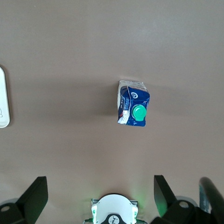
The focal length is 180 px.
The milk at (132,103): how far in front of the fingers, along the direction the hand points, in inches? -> 9.5
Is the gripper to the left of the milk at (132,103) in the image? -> yep
